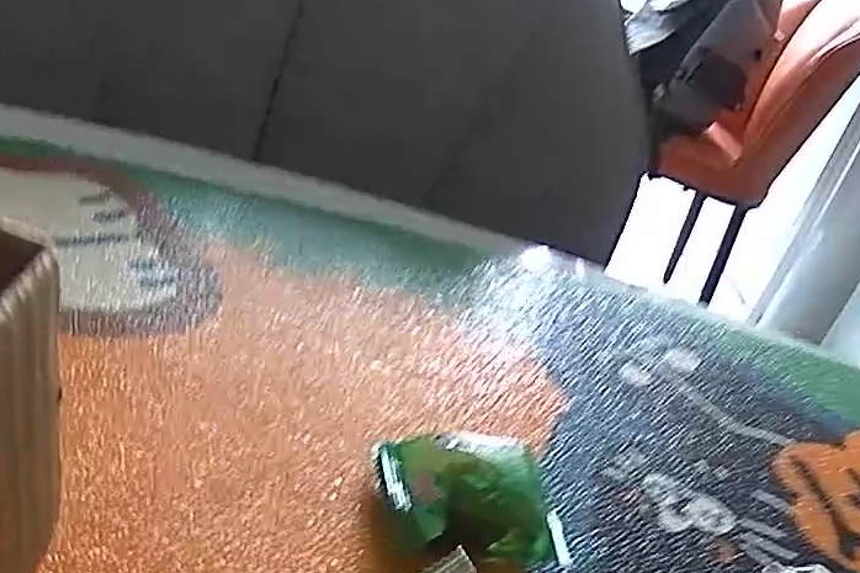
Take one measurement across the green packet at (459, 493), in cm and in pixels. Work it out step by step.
Real span ≈ 5.0 cm
Opposite edges: (380, 484), (548, 505)
Span in pixels = √((548 − 380)² + (505 − 484)²) = 169 px
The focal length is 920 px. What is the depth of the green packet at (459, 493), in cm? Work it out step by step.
Depth = focal length × real span ÷ span in pixels = 920 × 5.0 ÷ 169 = 27.2 cm
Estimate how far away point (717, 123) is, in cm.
174.3
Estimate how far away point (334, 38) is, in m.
0.569
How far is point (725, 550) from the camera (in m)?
0.317
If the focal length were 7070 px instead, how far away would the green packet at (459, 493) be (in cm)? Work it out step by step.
Depth = focal length × real span ÷ span in pixels = 7070 × 5.0 ÷ 169 = 209.2 cm
